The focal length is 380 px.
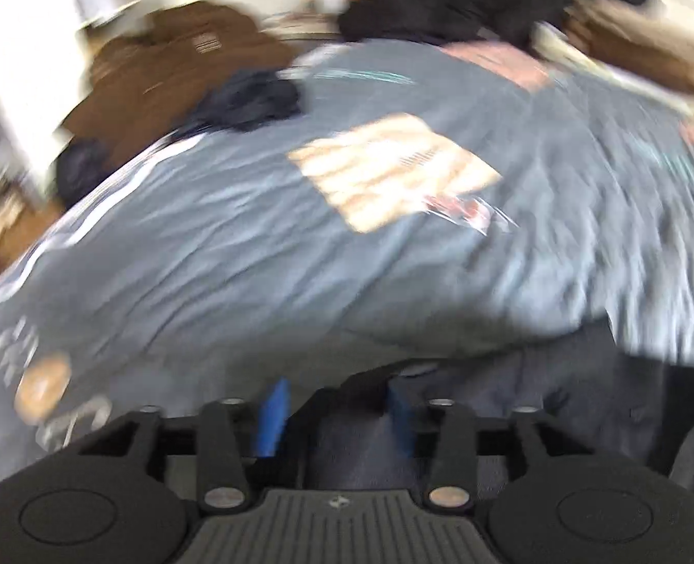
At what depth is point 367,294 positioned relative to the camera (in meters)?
0.29

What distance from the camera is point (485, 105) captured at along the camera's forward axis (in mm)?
502

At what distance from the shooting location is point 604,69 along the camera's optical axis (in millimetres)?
584

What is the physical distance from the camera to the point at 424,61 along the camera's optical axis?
640 millimetres

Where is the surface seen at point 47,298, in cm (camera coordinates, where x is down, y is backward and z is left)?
(1.4, -30.6, 30.6)

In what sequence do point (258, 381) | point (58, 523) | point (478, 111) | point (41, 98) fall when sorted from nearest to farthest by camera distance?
point (58, 523) < point (258, 381) < point (478, 111) < point (41, 98)

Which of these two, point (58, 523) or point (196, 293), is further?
point (196, 293)

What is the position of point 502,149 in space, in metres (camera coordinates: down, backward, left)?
(-0.161, -0.421, -0.188)

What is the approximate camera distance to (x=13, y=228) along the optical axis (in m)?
1.19

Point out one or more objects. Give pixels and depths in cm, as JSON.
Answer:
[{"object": "brown garment", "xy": [175, 60], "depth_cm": 65.8}, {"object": "small dark garment", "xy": [253, 99], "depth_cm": 50.2}, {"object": "bed cover", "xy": [237, 236], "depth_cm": 34.0}]

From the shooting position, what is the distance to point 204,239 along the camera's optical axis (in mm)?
341

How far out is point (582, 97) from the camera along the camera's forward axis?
54.2 cm

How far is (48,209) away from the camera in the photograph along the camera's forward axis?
1227mm

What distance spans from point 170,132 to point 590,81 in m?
0.81

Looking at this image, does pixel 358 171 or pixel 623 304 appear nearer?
pixel 623 304

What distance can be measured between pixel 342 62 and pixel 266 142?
0.34 meters

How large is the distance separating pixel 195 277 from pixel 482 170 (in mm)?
310

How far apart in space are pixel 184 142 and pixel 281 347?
0.38 meters
